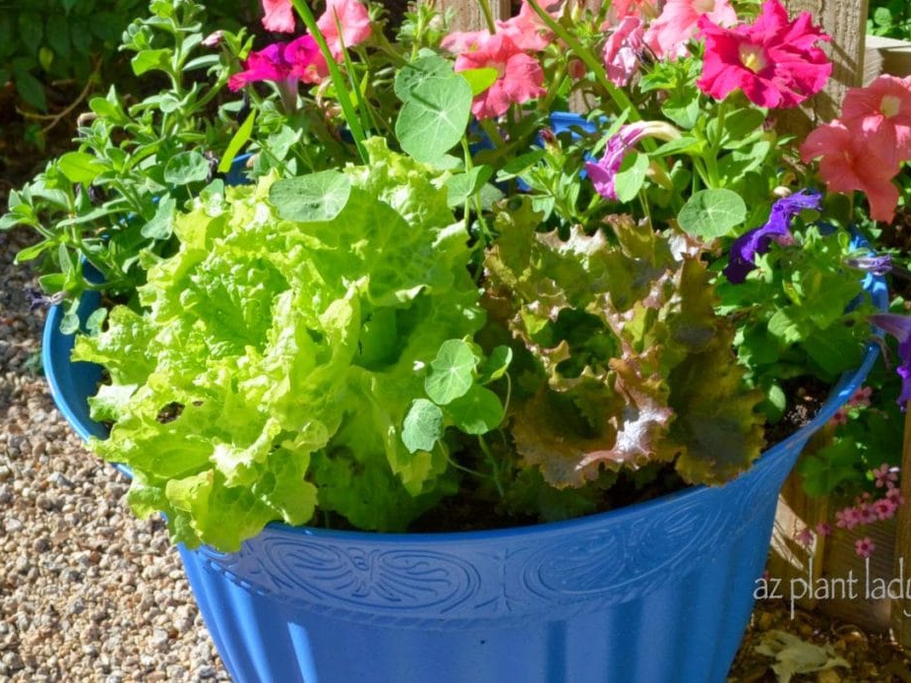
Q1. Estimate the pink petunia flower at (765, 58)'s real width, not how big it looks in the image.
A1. roughly 7 cm

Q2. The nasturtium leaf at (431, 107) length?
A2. roughly 6 cm

